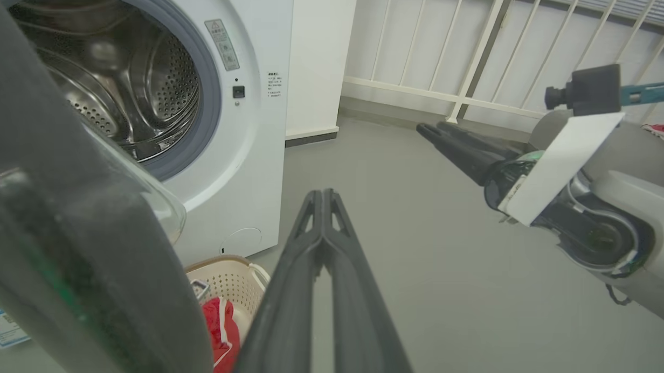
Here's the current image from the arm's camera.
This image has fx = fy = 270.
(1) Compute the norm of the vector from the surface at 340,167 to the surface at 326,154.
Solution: ~13.5 centimeters
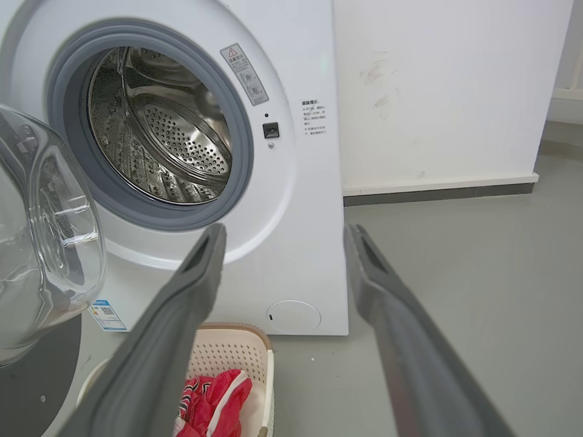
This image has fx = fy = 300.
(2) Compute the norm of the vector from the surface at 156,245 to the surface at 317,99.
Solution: ~41.1 centimeters
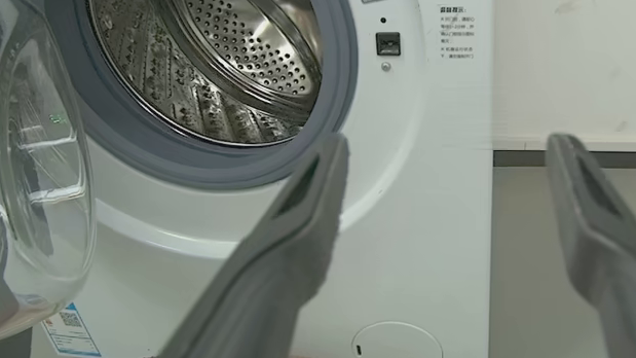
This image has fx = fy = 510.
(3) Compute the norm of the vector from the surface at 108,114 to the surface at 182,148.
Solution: ~8.5 centimeters
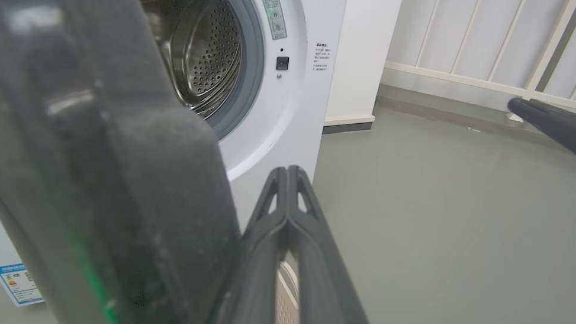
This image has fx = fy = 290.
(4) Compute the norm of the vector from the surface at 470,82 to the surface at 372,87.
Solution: ~79.7 centimeters
